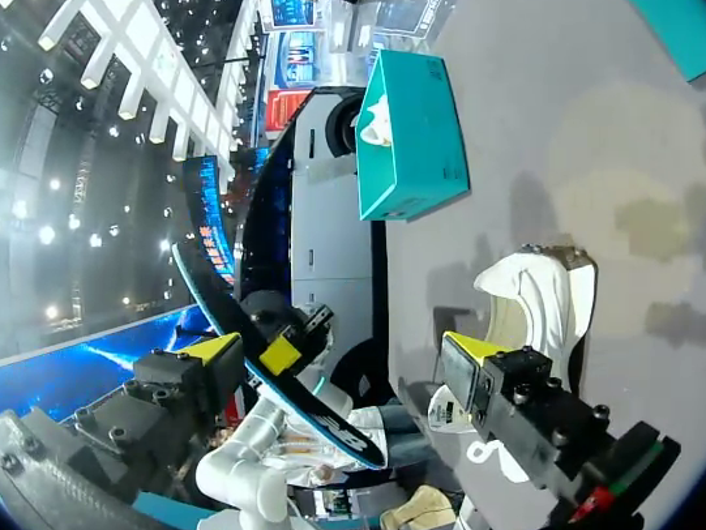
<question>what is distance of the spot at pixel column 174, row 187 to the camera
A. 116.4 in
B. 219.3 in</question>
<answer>B</answer>
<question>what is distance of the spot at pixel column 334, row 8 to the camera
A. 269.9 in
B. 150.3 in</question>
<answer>B</answer>
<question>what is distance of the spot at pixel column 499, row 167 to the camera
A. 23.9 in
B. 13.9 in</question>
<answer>B</answer>
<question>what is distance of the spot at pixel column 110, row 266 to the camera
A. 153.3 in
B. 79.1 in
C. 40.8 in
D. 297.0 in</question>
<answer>A</answer>
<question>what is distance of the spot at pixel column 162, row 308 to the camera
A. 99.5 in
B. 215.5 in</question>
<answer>B</answer>
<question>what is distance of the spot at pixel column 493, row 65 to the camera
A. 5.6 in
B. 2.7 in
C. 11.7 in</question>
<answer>C</answer>
